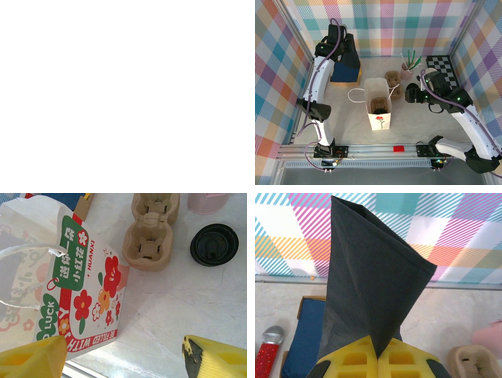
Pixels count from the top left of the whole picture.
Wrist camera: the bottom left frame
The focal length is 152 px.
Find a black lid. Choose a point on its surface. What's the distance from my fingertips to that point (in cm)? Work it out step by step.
Where the fingertips would meet: pixel (124, 343), depth ≈ 9.3 cm
Black lid: pixel (214, 245), depth ≈ 34.1 cm
Ahead = object depth − fingertip depth = 34.1 − 9.3 = 24.8 cm
Right of the fingertips ≈ 20.9 cm
Down from the fingertips ≈ -12.8 cm
Total distance = √(ahead² + right² + down²) = √(24.8² + 20.9² + (-12.8)²) = 34.9 cm
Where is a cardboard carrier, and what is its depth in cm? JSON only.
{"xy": [148, 242], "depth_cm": 37.3}
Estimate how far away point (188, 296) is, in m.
0.363
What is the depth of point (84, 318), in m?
0.239
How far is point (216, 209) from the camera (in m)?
0.373
